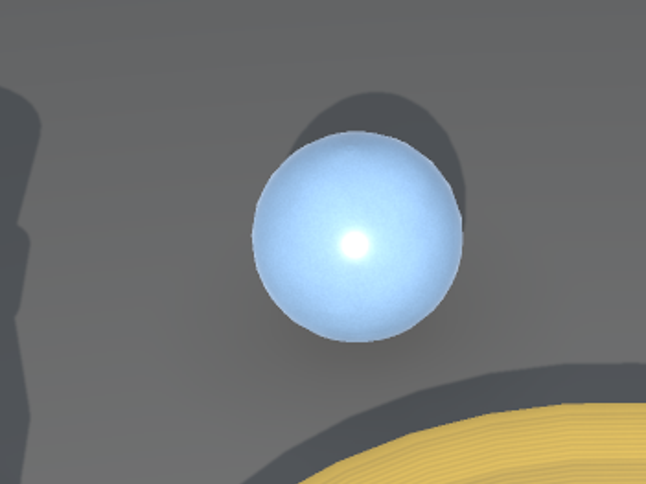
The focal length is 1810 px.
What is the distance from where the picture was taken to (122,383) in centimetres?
51.7

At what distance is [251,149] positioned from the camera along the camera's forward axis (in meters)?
0.61

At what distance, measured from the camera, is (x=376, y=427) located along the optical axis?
0.49 meters

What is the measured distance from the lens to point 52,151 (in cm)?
62.0
